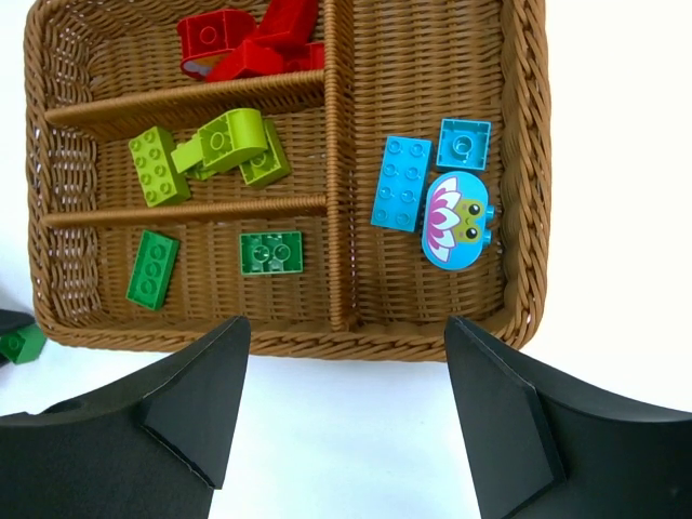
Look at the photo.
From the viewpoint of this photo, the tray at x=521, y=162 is 24.5 cm away.
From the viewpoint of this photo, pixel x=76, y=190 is 38.0 cm away.
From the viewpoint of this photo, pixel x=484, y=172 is 29.8 cm away.
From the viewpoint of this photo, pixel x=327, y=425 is 34.3 cm away.
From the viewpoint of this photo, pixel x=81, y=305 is 37.7 cm away.
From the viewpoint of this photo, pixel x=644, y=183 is 27.7 cm away.
